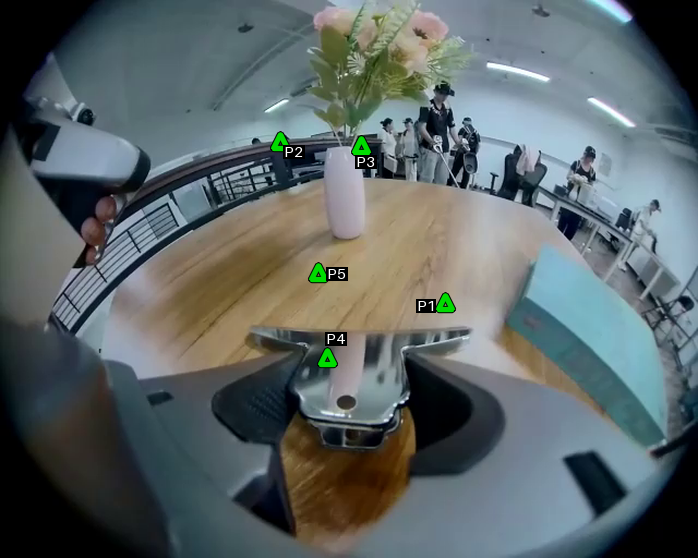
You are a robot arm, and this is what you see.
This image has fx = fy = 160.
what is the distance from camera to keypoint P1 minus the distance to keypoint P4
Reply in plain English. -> Along the optical axis, keypoint P1 is offset behind keypoint P4 by 55 mm.
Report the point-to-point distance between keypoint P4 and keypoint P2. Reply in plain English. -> Straight-line distance, keypoint P4 to keypoint P2: 1027 mm.
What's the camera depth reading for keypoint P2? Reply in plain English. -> Relative to the camera, keypoint P2 sits at a depth of 683 mm.
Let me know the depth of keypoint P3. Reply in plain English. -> From where the picture was taken, keypoint P3 is about 1290 mm away.
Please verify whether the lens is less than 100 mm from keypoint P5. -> no
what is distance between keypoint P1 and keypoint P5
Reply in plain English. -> distance from keypoint P1 to keypoint P5 is roughly 140 mm
